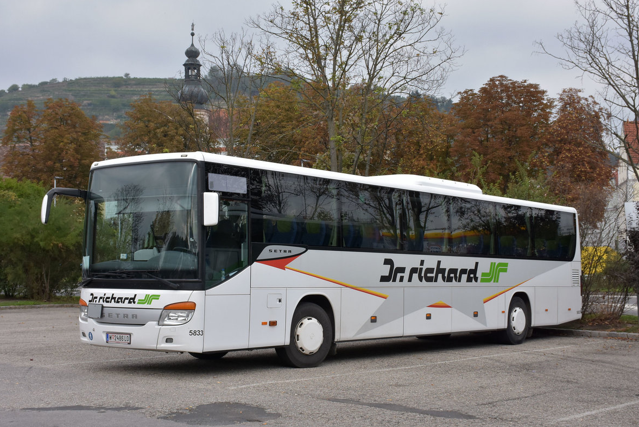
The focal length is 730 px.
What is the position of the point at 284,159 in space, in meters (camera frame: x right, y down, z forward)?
(-1.53, -2.35, 32.22)

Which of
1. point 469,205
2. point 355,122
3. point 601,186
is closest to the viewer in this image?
point 469,205

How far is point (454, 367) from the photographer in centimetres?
1220

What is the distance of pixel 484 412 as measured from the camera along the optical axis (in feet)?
26.3

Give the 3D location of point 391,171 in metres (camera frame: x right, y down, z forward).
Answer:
(3.14, -1.80, 31.82)

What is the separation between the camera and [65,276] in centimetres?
2954

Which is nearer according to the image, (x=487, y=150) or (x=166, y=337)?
(x=166, y=337)

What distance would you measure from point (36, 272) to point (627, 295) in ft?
70.6

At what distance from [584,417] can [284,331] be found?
4.79m

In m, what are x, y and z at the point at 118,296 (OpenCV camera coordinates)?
(-2.84, 1.18, 10.34)

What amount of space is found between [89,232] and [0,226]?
18.5 metres

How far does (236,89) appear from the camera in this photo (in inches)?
1064

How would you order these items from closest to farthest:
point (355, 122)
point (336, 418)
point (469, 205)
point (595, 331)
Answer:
1. point (336, 418)
2. point (469, 205)
3. point (595, 331)
4. point (355, 122)

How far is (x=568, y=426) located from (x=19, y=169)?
57.3 m

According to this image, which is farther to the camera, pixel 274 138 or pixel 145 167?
pixel 274 138

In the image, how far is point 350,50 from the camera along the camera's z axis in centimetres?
2343

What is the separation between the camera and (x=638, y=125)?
63.9ft

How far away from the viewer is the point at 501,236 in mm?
16594

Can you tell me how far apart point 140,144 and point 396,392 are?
5847 cm

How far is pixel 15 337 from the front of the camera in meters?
16.0

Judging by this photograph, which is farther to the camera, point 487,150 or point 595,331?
point 487,150

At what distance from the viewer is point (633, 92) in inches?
727

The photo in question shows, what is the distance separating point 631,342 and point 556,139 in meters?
34.3
